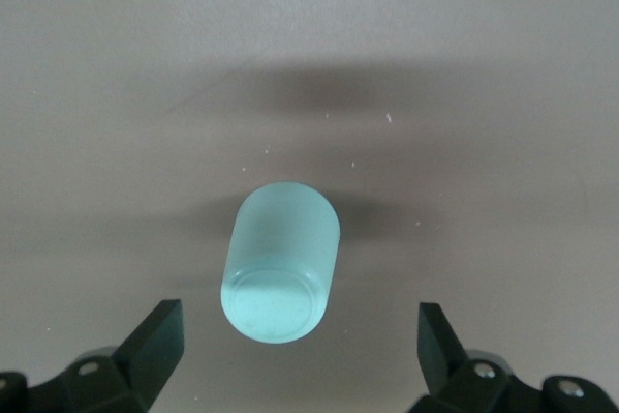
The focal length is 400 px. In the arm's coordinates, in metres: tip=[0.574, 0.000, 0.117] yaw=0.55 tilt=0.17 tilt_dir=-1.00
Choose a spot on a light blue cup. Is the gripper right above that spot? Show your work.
Light blue cup: at (285, 234)
Where the gripper would land: (309, 251)
Offset right in the picture ≈ -0.014 m
Offset up in the picture ≈ 0.005 m
Picture right, in the arm's axes = (cos(yaw), sin(yaw)) = (cos(0.55), sin(0.55)) = (0.853, 0.523)
Picture up, in the arm's axes = (-sin(yaw), cos(yaw)) = (-0.523, 0.853)
Move = offset right * picture right + offset up * picture up = -0.014 * (0.853, 0.523) + 0.005 * (-0.523, 0.853) = (-0.015, -0.003) m
New position = tip + move = (0.574, 0.000) + (-0.015, -0.003) = (0.559, -0.003) m
Distance to move = sqrt((-0.015)^2 + (-0.003)^2) = 0.015 m
Lined up (within 0.02 m)? 0.015 < 0.02, so yes
